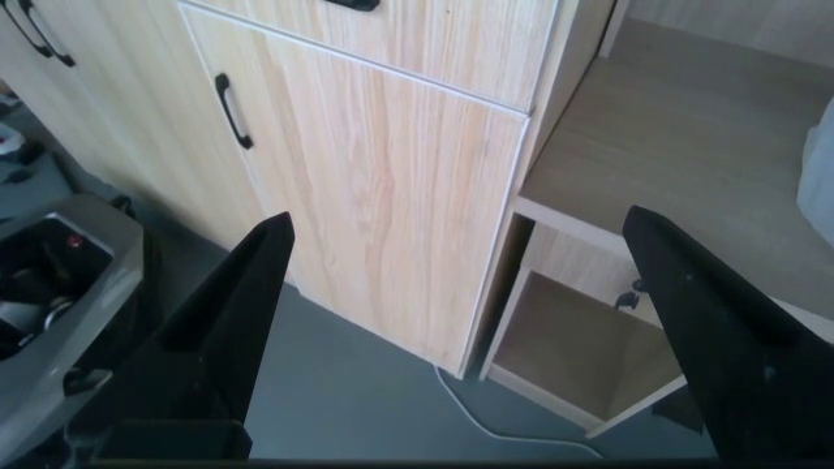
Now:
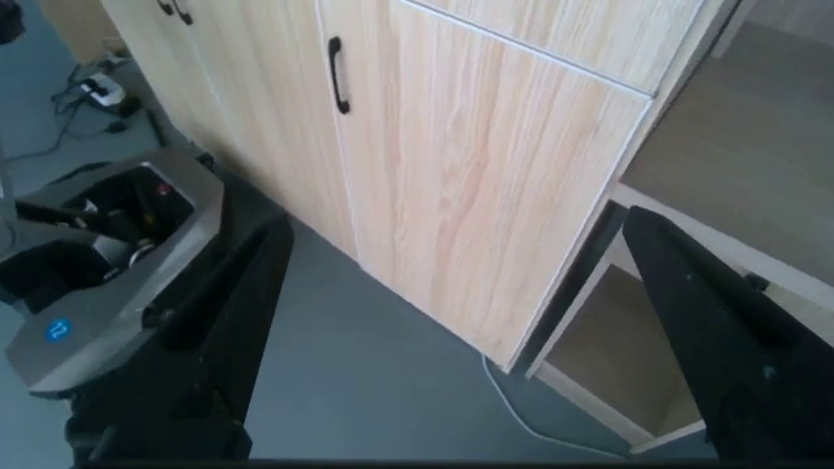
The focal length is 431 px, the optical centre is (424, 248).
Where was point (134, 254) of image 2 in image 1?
[49, 316]
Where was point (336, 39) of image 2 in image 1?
[223, 76]
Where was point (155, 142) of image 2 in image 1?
[64, 188]
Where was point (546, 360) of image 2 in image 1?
[494, 362]
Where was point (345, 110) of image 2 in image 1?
[248, 144]
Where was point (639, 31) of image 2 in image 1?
[503, 54]
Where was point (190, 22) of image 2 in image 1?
[72, 64]
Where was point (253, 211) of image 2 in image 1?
[180, 250]
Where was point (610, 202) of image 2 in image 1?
[515, 214]
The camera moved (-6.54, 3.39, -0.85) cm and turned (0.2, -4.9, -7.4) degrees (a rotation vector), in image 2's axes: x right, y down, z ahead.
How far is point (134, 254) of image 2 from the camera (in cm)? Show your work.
In image 1: (49, 316)
Lens distortion: too large to triangulate
Depth by eye ~ 98.6 cm
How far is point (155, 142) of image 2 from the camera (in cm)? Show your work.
In image 1: (64, 188)
Lens distortion: too large to triangulate
Depth by eye ~ 138.4 cm
